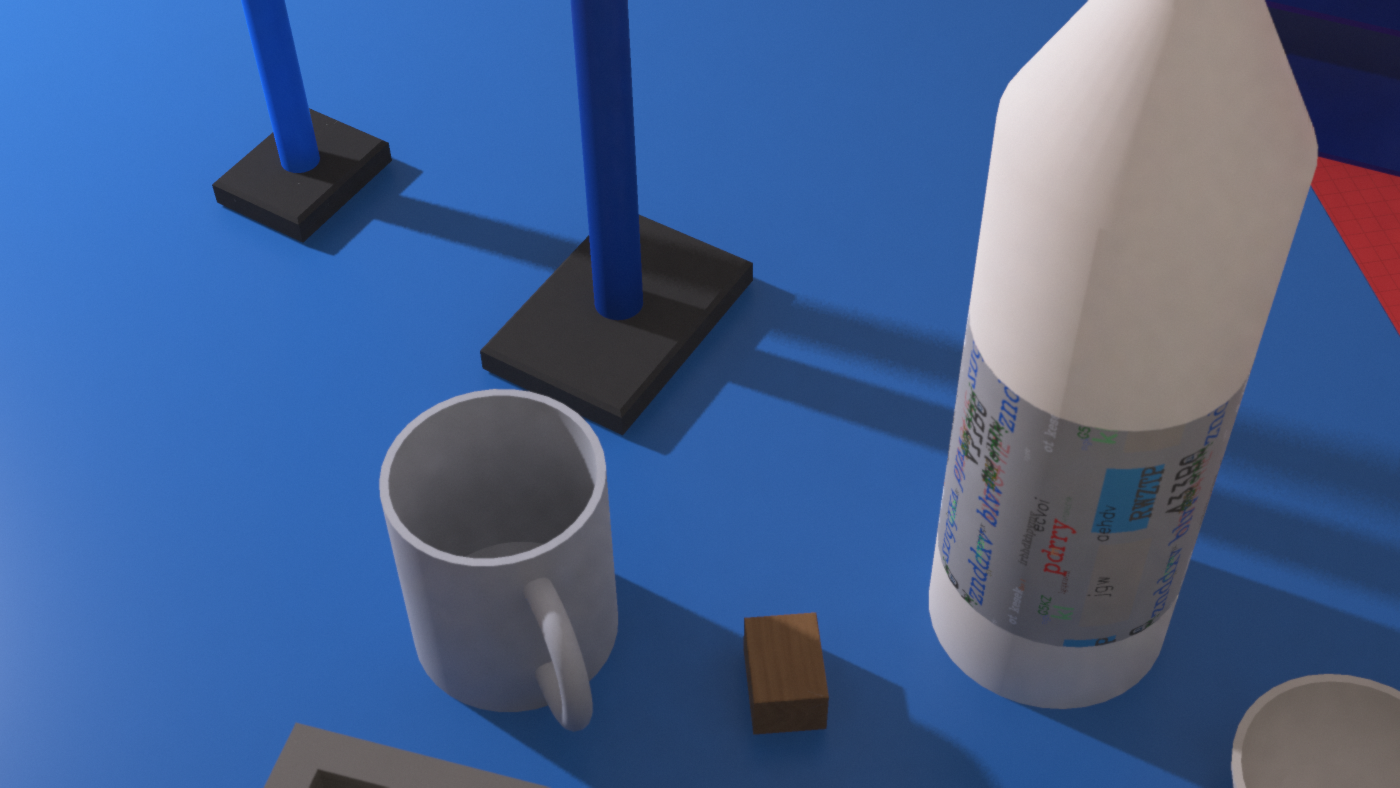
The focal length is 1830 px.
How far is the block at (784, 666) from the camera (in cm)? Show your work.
Physical size ≈ 4.1 cm
Opposite edges: (779, 615), (792, 731)
Apparent size = √((792 - 779)² + (731 - 615)²) = 117 px
Distance from the camera = focal length × physical size / apparent size = 1830 × 4.1 / 117 = 64.1 cm
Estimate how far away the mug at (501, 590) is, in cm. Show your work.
Physical size ≈ 11.6 cm
Opposite edges: (485, 390), (511, 711)
Apparent size = √((511 - 485)² + (711 - 390)²) = 322 px
Distance from the camera = focal length × physical size / apparent size = 1830 × 11.6 / 322 = 65.9 cm
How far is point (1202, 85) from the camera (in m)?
0.465
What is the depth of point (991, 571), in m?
0.614
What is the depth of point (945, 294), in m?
0.792
